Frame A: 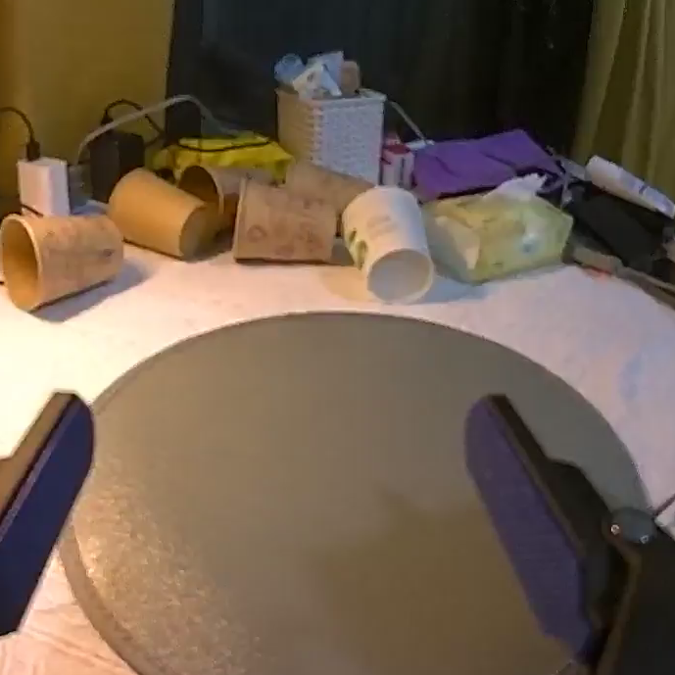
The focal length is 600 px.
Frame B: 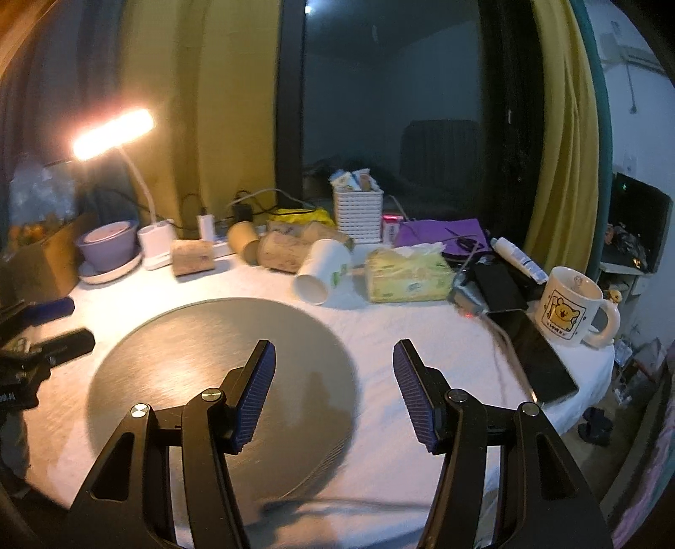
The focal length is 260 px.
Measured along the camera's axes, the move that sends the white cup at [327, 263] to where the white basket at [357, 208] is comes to 5.8 centimeters to the right, 12.5 centimeters up and 17.4 centimeters forward.
